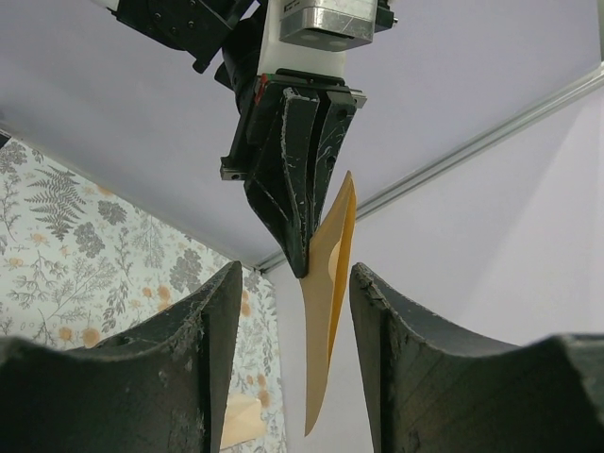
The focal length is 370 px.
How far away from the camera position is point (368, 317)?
0.361ft

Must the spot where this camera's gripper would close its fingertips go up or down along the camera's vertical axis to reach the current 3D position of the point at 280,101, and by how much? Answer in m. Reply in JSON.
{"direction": "up", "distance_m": 0.095}

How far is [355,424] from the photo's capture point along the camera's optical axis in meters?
0.755

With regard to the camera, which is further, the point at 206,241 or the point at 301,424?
the point at 206,241

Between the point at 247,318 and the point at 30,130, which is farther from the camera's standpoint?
the point at 247,318

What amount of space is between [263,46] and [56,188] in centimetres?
61.4

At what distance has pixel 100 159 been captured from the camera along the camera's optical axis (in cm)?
75.9

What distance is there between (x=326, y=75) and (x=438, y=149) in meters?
0.727

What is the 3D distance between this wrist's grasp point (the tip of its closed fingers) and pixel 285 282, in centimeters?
92.9

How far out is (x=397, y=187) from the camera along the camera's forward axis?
94.0cm

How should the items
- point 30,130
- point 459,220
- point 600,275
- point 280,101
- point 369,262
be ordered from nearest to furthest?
point 280,101 < point 600,275 < point 30,130 < point 459,220 < point 369,262

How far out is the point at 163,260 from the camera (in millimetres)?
796

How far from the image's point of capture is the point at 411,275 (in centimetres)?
82.8

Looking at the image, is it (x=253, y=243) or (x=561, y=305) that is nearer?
(x=561, y=305)

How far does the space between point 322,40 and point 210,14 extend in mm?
99

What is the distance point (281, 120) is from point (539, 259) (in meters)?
0.660

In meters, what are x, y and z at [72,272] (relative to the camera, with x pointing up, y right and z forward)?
(-0.075, -0.386, 0.620)

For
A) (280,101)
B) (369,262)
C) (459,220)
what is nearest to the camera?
(280,101)

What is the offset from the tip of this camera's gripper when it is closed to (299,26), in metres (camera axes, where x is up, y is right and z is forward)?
(0.125, 0.002, 0.046)

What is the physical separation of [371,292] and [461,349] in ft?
0.153

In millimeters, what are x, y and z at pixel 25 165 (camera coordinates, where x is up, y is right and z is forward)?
(109, -484, 642)

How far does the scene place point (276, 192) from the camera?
272 mm

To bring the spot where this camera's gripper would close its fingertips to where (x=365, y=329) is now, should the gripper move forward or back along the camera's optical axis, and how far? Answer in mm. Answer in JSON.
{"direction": "back", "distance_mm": 34}

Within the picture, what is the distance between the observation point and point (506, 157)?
825mm

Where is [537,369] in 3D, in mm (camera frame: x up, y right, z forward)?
(-15, 25, 39)

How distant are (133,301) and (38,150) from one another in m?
0.330

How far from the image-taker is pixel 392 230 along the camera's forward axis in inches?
36.09
